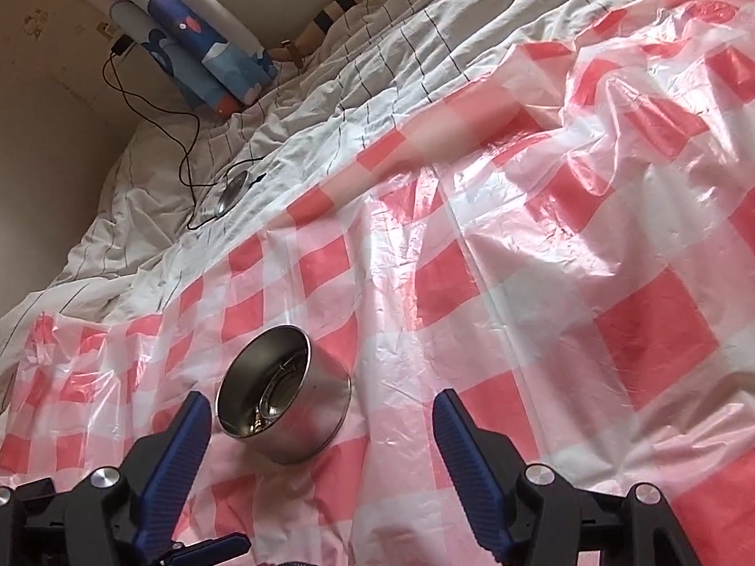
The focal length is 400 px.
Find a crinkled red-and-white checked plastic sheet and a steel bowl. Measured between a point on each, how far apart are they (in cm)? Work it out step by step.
Crinkled red-and-white checked plastic sheet: at (594, 241), depth ≈ 18.5 cm
Steel bowl: at (293, 412), depth ≈ 25.0 cm
Offset across the image ≈ 20.4 cm
Depth offset = 25.0 − 18.5 = 6.5 cm
Straight-line distance = √(offset across the image² + depth offset²) = √(20.4² + 6.5²) = 21.4 cm
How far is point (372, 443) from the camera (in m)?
0.21
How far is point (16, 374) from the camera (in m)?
0.48
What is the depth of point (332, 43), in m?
0.74
